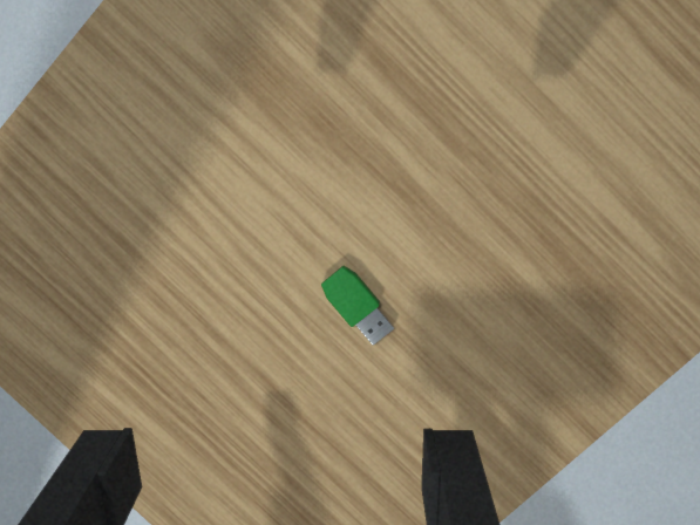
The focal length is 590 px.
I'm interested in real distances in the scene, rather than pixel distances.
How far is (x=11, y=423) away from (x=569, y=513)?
262 mm

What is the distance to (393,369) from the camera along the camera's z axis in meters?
0.260

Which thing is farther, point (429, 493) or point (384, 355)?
point (384, 355)

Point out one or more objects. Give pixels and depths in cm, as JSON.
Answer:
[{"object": "USB stick", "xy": [357, 304], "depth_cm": 24.9}]

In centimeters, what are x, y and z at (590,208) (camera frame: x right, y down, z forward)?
(9.9, -2.2, 24.3)

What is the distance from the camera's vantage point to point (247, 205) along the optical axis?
253 millimetres

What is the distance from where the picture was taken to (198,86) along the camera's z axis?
0.807ft

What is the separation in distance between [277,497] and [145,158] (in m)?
0.165

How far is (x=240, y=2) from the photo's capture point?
23.9cm

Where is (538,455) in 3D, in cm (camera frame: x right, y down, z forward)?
(8.3, 8.5, 26.2)

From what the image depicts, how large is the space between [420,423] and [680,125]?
6.45 inches

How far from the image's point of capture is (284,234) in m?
0.254

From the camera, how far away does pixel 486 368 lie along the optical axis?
25.7cm

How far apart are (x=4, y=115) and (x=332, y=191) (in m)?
0.148

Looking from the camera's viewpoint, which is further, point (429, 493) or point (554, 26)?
point (554, 26)

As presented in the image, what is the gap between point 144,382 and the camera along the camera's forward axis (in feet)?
0.884

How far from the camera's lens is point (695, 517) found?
0.860 feet
